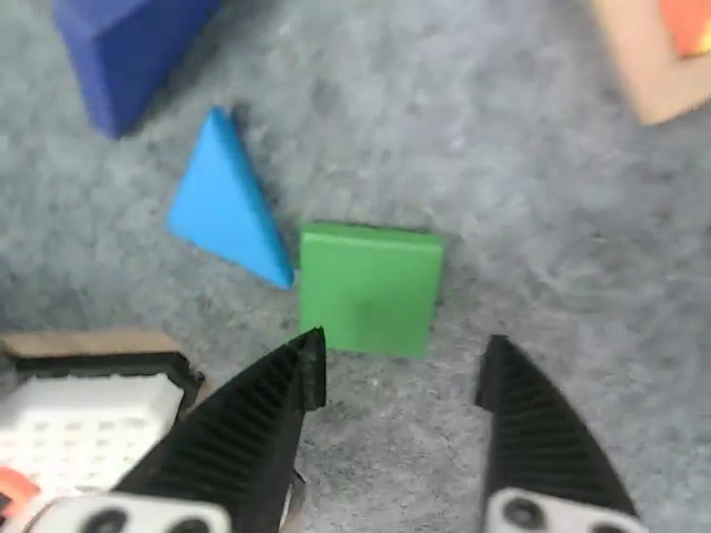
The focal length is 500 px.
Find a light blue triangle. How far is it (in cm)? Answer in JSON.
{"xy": [228, 204], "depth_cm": 12.1}
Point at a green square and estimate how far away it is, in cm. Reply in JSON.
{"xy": [369, 289], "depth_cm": 13.1}
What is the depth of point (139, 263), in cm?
14.3
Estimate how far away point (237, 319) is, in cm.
15.0
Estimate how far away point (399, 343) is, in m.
0.139
